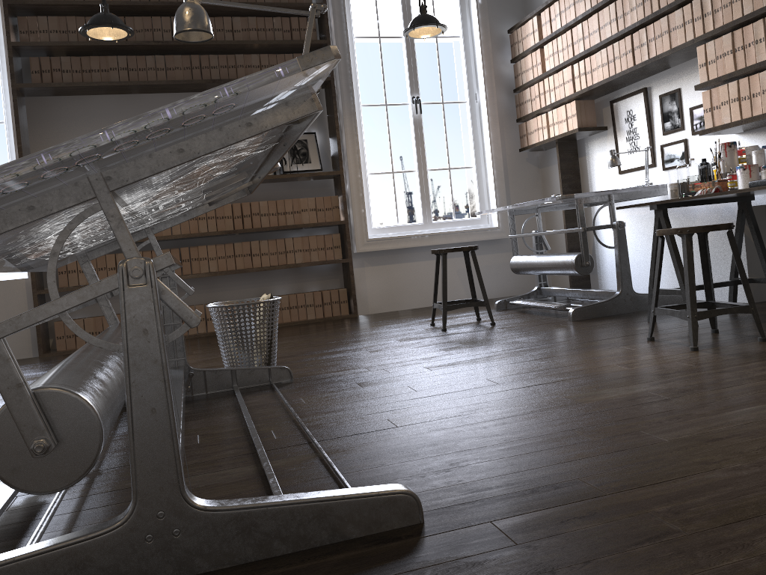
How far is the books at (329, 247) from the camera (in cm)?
575.8
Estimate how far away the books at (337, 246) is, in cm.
577.4
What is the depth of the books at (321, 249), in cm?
573.8
